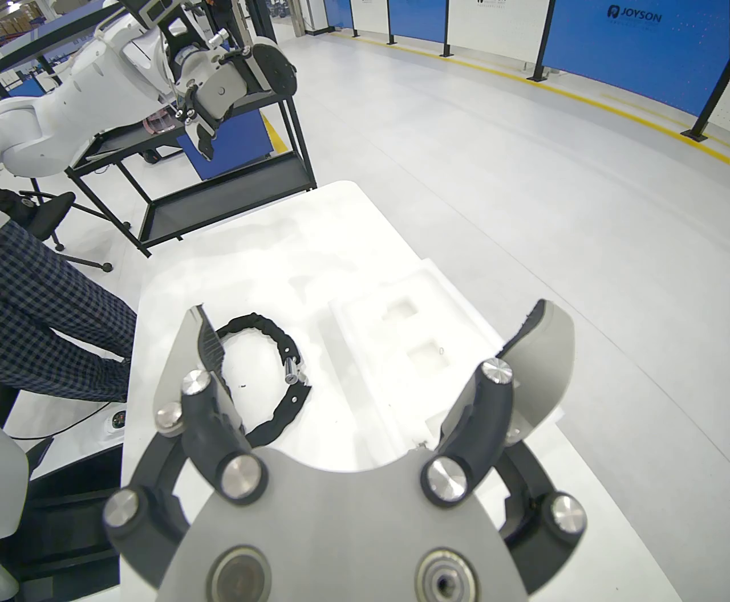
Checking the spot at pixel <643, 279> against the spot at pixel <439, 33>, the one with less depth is the spot at pixel <643, 279>.
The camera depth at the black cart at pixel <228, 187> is 47 inches.
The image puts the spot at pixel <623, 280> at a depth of 43 inches.
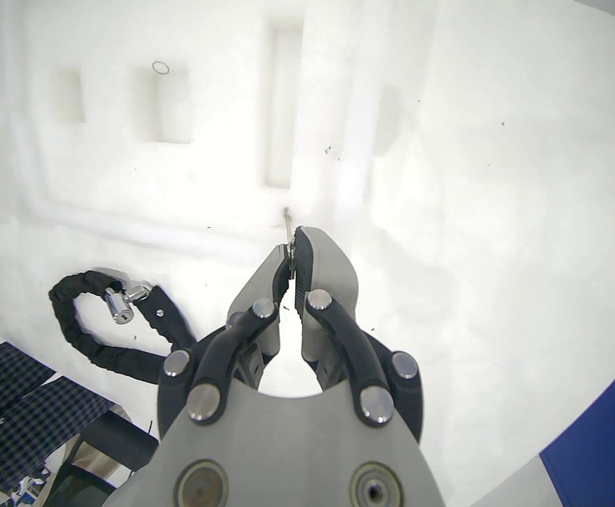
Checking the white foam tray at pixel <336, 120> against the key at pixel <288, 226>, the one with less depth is the white foam tray.
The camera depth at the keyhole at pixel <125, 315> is 9 inches.
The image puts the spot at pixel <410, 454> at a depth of 2 inches.
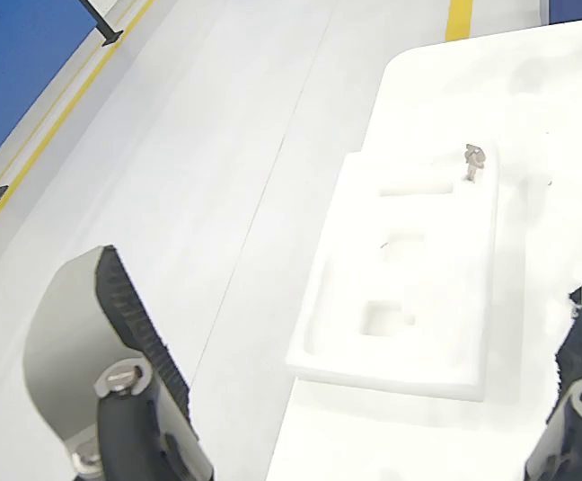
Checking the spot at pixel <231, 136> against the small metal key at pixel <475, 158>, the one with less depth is the small metal key at pixel <475, 158>.
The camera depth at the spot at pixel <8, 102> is 114 inches.
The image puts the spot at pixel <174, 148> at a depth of 84 inches.
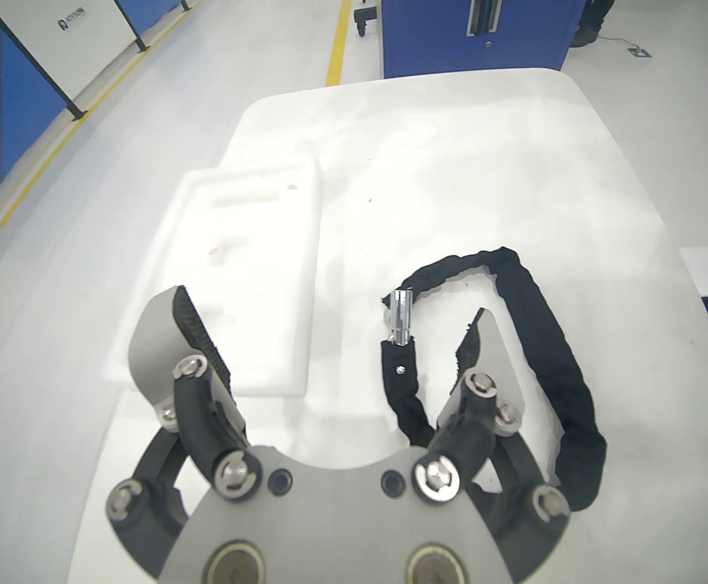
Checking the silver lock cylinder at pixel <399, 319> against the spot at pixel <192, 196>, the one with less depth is the silver lock cylinder at pixel <399, 319>.
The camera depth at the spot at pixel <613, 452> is 7 inches.
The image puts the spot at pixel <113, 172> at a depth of 66 inches.
